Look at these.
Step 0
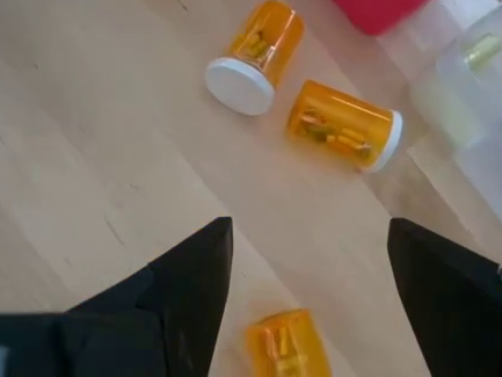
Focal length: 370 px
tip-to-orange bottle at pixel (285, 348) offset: left: 0.8 cm / down: 11.5 cm / forward: 6.7 cm
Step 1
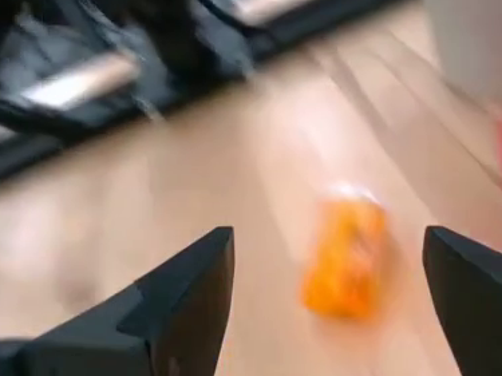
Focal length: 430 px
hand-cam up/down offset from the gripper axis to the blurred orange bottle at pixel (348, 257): down: 7.5 cm
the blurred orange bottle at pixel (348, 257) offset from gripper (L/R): right: 1.8 cm
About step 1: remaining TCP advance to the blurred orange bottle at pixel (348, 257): 11.5 cm
